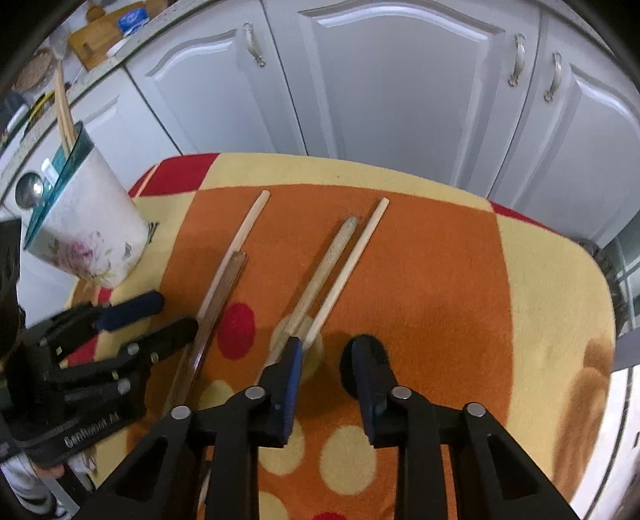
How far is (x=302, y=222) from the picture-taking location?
0.566 ft

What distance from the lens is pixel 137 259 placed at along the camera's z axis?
19.2 centimetres

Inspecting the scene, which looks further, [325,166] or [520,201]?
[520,201]

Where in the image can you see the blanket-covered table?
(560, 304)

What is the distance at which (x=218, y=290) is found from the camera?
6.19 inches

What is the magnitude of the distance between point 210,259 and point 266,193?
0.225ft

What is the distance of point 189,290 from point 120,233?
3.74 inches

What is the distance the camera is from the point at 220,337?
14.9cm

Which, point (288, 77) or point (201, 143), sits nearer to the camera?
point (288, 77)

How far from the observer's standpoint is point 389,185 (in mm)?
174

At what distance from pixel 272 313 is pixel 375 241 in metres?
0.080

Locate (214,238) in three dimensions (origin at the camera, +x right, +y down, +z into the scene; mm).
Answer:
(-86, -36, 184)

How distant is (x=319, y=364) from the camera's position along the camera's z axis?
0.436 feet

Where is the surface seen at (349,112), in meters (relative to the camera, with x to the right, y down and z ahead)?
(0.056, -0.335, 0.396)

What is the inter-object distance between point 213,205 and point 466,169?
485 millimetres

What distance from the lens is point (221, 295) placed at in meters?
0.155

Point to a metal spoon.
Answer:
[29,192]

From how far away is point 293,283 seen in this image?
155mm

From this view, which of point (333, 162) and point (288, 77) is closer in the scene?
point (333, 162)
